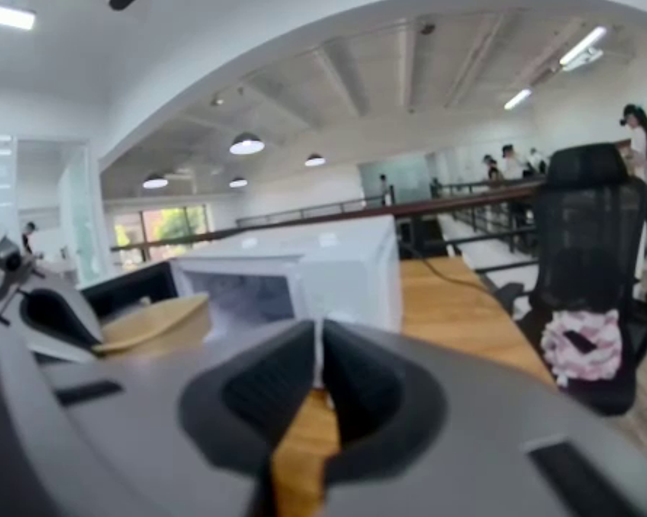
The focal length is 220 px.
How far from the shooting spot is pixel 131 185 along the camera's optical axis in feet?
13.59

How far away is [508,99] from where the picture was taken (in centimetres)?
339.1

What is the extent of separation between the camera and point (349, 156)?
5.10 metres

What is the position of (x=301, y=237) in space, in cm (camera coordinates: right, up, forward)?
(-4.0, 3.8, 39.7)

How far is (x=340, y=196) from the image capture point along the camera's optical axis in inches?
213.59

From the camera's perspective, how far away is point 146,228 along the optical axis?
16.233 ft

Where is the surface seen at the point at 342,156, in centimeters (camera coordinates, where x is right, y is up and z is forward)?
(49.8, 259.8, 515.1)

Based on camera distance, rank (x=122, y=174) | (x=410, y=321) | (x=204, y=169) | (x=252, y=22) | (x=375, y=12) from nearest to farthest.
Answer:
(x=410, y=321)
(x=375, y=12)
(x=252, y=22)
(x=122, y=174)
(x=204, y=169)

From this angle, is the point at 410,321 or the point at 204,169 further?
the point at 204,169

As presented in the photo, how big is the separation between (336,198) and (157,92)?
14.963 ft

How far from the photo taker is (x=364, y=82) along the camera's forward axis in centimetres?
352.7

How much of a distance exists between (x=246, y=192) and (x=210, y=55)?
17.251ft

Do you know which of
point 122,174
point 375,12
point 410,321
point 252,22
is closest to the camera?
point 410,321

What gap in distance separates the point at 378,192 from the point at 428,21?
3995 millimetres

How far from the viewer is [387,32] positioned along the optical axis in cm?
217.6

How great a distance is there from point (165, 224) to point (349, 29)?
6326 millimetres

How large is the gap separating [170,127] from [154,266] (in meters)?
4.97

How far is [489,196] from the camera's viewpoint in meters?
0.90

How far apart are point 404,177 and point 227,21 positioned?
16.198 ft

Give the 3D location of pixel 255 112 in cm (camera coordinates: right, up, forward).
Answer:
(-148.0, 306.2, 386.2)

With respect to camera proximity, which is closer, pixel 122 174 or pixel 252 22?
pixel 252 22

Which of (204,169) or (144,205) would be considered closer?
(144,205)

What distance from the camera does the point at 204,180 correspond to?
5.27m
